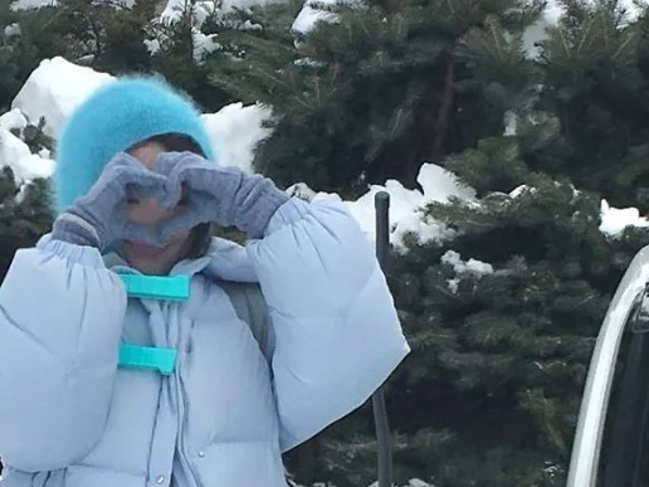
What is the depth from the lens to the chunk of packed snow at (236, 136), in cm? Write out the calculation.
Opposite edges: (239, 101), (239, 167)
Physical size across the view ≈ 27.5 cm
Apparent size = 167 − 101 = 66 px
Focal length ≈ 1840 px
Distance from the camera = focal length × physical size ÷ apparent size = 1840 × 27.5 ÷ 66 = 766.7 cm
